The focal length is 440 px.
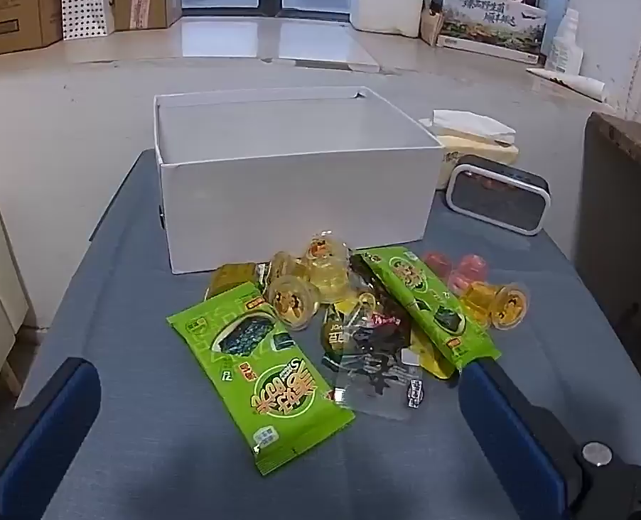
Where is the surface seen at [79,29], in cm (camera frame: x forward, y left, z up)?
(75.8, 52.5, 50.6)

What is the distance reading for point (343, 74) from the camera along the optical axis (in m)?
0.659

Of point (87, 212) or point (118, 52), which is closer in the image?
point (118, 52)

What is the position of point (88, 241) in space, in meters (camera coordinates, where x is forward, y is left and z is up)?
(0.807, 0.474, 0.033)

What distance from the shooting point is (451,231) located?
525 millimetres

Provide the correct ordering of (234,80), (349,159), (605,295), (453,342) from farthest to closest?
(605,295), (234,80), (349,159), (453,342)

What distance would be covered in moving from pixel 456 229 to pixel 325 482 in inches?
14.23

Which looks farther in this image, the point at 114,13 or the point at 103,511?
the point at 114,13

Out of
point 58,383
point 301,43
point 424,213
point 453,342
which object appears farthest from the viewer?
point 301,43

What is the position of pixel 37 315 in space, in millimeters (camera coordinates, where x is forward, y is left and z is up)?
(930, 708, -152)

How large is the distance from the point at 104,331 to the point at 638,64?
1027mm

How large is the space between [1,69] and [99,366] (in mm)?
666

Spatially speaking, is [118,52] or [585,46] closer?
[118,52]

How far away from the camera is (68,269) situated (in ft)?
2.774

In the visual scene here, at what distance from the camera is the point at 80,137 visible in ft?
2.188

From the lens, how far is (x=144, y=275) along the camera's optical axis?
406 millimetres

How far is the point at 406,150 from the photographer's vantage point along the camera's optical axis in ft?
1.359

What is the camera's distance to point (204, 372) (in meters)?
0.328

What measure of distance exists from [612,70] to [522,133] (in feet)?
0.982

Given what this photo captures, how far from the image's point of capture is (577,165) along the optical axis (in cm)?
80.9

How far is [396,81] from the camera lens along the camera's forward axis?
67.4 cm

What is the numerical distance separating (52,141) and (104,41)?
0.823 feet

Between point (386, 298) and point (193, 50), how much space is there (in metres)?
0.556
